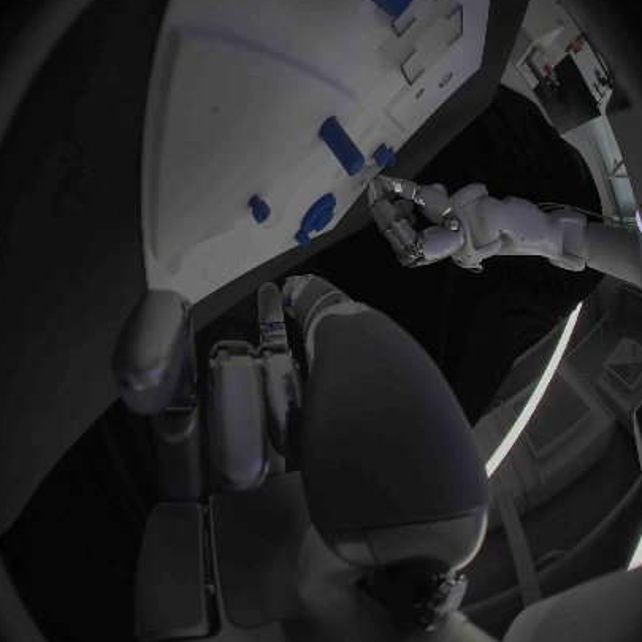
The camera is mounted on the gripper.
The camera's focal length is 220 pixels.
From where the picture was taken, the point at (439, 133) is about 15.5 inches away.
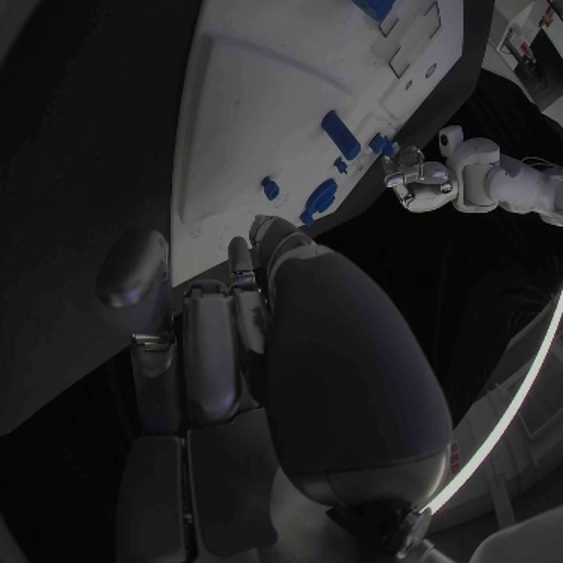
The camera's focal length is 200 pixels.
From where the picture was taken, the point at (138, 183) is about 4.1 inches away.
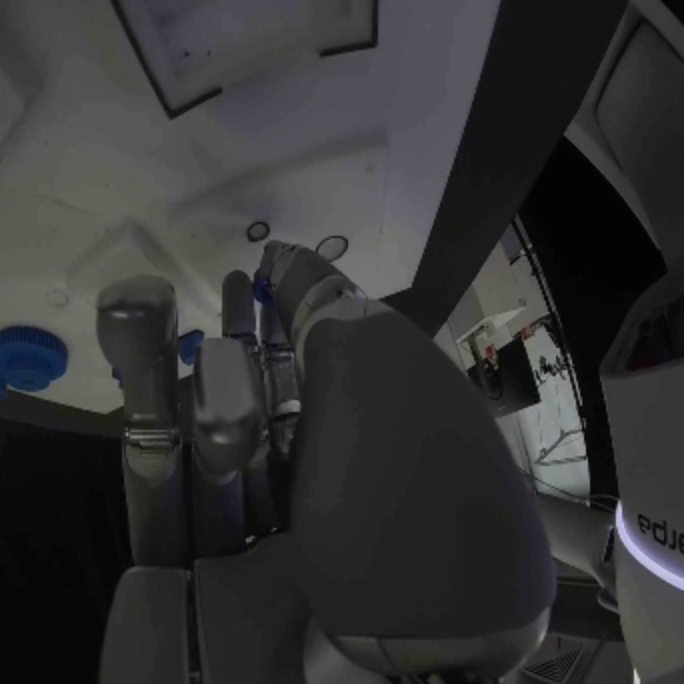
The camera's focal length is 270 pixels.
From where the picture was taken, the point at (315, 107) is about 3.7 inches away.
